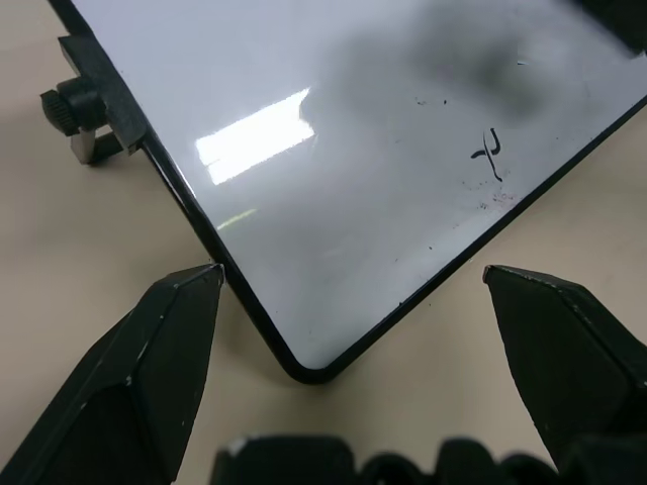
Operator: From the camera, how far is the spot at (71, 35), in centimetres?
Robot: 10 cm
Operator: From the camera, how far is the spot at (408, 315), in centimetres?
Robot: 14 cm
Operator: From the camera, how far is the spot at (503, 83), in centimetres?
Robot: 16 cm
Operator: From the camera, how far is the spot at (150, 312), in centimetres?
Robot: 7 cm
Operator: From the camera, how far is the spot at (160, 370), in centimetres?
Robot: 7 cm
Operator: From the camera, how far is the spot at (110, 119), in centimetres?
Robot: 10 cm
